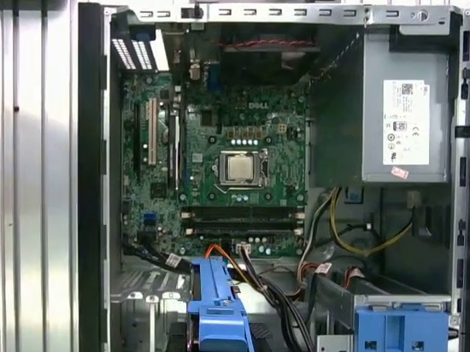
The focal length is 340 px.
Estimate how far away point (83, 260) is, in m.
0.300
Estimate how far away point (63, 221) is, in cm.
47.6
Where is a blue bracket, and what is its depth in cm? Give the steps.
Location: (408, 332)
Edge pixels: (354, 334), (448, 333)
Apparent span = sqrt((448 - 354)^2 + (334 - 333)^2) = 94 px
Actual span: about 8.5 cm
Distance from the camera = focal length * actual span / apparent span = 340 * 8.5 / 94 = 30.7 cm
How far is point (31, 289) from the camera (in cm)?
47.8
